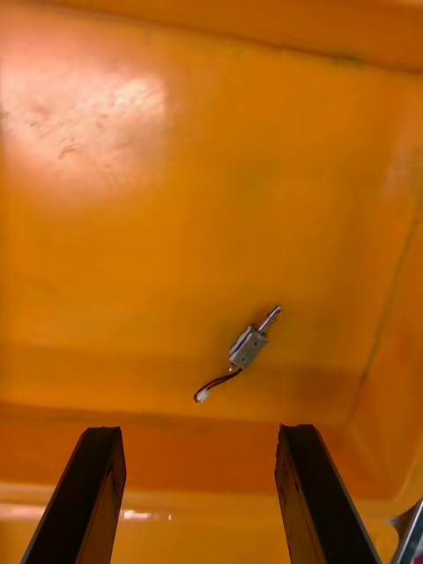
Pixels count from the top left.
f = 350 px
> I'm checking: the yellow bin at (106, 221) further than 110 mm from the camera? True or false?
True.
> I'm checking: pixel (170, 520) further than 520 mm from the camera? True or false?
False.
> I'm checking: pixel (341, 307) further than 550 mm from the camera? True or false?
False.
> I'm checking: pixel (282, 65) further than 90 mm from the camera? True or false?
True.
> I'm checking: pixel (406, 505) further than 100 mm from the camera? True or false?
True.
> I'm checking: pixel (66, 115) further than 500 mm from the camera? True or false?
False.
